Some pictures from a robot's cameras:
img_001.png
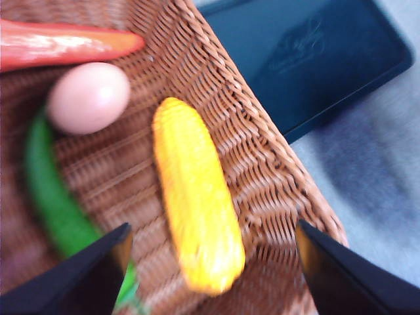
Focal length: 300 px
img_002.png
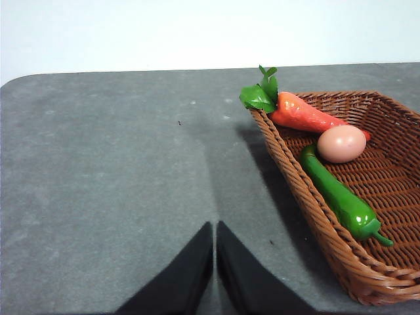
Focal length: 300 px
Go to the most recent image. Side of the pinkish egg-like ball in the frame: right.
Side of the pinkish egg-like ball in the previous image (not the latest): left.
